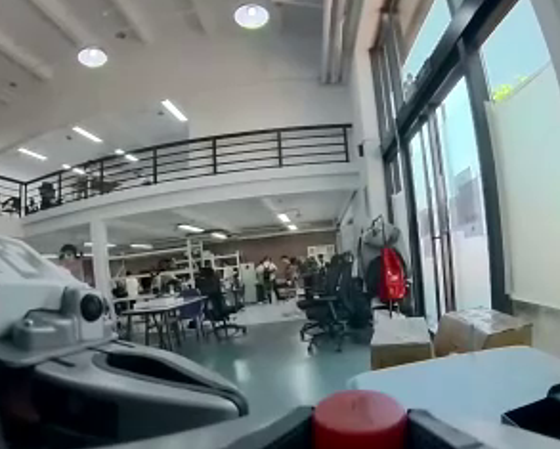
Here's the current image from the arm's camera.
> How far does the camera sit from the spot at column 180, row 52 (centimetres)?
Roughly 583.0 cm
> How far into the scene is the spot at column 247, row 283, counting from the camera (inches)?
Roughly 218.8 in
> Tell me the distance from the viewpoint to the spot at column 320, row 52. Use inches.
Roughly 214.2 in
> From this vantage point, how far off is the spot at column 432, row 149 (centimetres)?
Roughly 251.7 cm
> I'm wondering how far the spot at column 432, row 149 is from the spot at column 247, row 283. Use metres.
Roughly 4.123 m
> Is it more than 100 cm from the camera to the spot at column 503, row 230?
Yep
